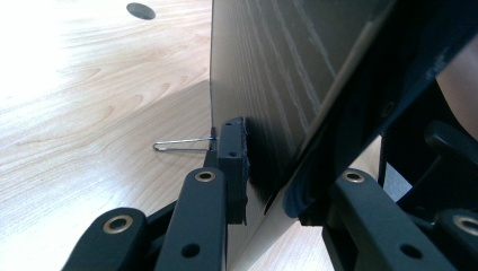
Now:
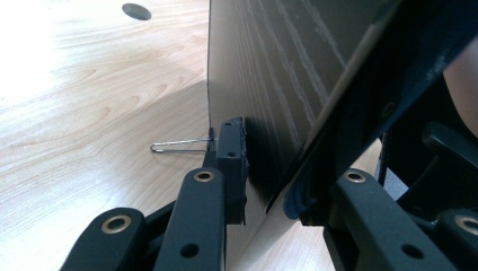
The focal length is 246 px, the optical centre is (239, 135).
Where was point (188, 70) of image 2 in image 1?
[192, 69]
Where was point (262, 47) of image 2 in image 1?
[260, 49]
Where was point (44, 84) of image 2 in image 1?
[50, 82]
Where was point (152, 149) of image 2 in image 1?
[155, 148]
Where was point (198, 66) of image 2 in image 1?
[202, 65]
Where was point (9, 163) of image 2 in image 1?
[16, 160]
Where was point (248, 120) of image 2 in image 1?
[248, 120]
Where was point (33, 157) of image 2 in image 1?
[38, 154]
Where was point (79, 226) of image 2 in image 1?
[82, 222]
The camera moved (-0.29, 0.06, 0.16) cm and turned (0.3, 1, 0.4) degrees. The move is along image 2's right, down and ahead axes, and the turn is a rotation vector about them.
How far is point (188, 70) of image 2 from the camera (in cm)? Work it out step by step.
Match in image 1: (192, 69)
Lens distortion: small
With the camera's turn undone = (192, 69) rotated by (-0.3, -1, -0.4) degrees = (187, 70)
Shift in x = 187 - 188 = -1 px, too small to triangulate
Depth by eye ≈ 40.0 cm
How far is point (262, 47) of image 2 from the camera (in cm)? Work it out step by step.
Match in image 1: (260, 49)
Lens distortion: small
With the camera's turn undone = (260, 49) rotated by (-0.3, -1, -0.4) degrees = (255, 50)
Shift in x = 255 - 262 = -7 px, too small to triangulate
Depth by eye ≈ 9.1 cm
